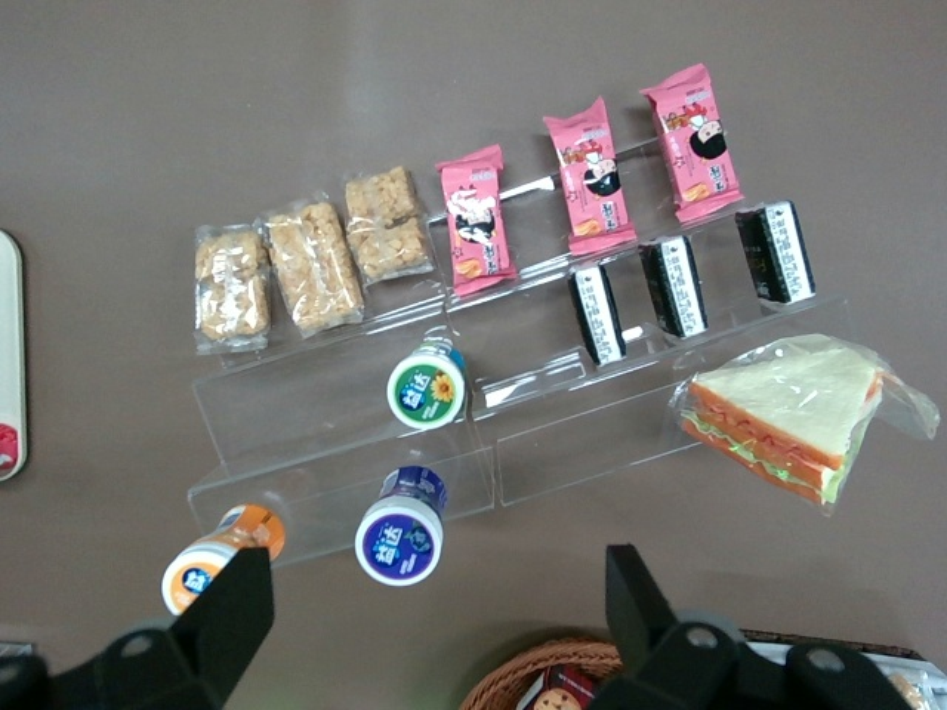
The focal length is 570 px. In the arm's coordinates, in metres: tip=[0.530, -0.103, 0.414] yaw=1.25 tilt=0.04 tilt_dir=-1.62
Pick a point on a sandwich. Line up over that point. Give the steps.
Sandwich: pixel (790, 414)
Going straight down, the gripper lands at: (487, 351)
Error right in the picture ≈ 0.192 m
Error up in the picture ≈ -0.013 m
Picture right, in the arm's axes = (cos(yaw), sin(yaw)) = (cos(1.25), sin(1.25)) = (0.315, 0.949)
Picture up, in the arm's axes = (-sin(yaw), cos(yaw)) = (-0.949, 0.315)
Move = error right · picture right + error up · picture up = 0.192 · (0.315, 0.949) + (-0.013) · (-0.949, 0.315) = (0.073, 0.178) m
Goal = tip + move = (0.530, -0.103) + (0.073, 0.178) = (0.603, 0.075) m
Distance to move = √(0.073² + 0.178²) = 0.192 m
Already lined up (within 0.02 m)? 0.192 ≥ 0.02, so no
